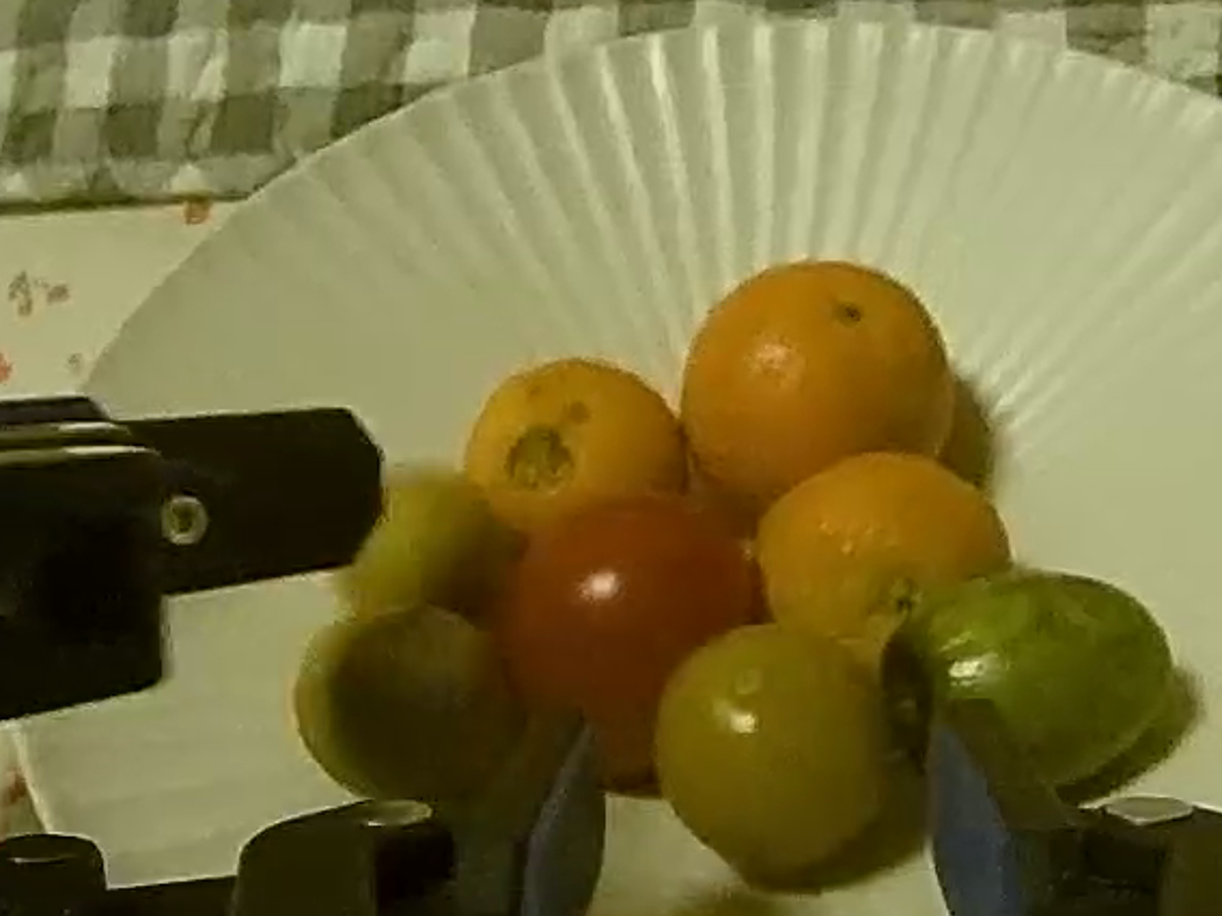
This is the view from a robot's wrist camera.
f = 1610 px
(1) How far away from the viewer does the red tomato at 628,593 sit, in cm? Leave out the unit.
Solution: 19.9
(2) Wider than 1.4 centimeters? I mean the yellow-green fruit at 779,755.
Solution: Yes.
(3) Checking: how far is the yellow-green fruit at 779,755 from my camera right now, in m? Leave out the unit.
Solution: 0.178
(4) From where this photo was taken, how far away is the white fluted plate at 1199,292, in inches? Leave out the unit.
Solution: 9.7
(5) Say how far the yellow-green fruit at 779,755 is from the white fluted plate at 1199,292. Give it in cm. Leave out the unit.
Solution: 11.1
